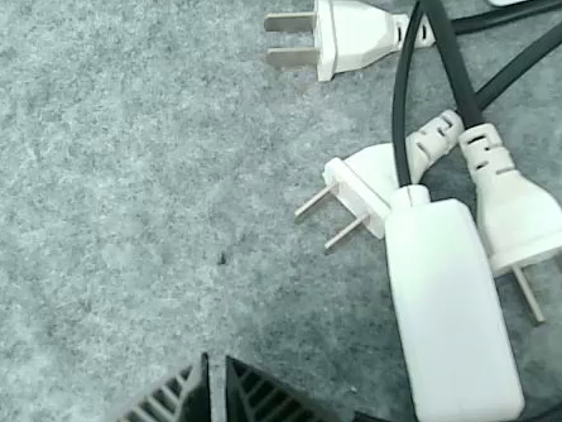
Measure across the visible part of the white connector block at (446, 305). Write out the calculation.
Real size ≈ 2.1 cm
Opposite edges: (397, 316), (496, 295)
Apparent size = √((496 - 397)² + (316 - 295)²) = 101 px
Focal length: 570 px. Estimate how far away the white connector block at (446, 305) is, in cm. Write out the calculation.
Distance from the camera = focal length · real size / apparent size = 570 · 2.1 / 101 = 11.9 cm
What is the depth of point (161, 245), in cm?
16.9
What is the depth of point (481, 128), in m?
0.15
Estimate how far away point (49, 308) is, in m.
0.17
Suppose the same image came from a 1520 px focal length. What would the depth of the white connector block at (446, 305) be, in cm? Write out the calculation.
Distance from the camera = focal length · real size / apparent size = 1520 · 2.1 / 101 = 31.6 cm
